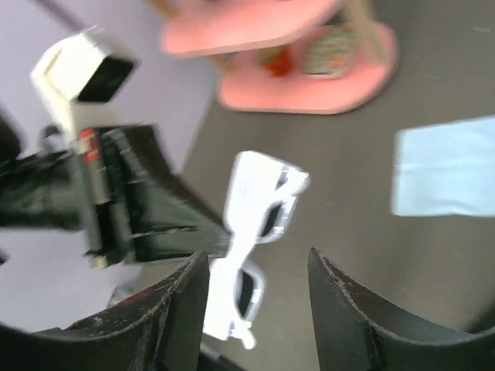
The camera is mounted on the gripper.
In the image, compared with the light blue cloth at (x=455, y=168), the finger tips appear lower.
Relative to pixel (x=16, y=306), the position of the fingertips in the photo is higher.
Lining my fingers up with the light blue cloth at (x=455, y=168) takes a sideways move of 253mm right.
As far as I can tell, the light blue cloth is 447mm from the camera.
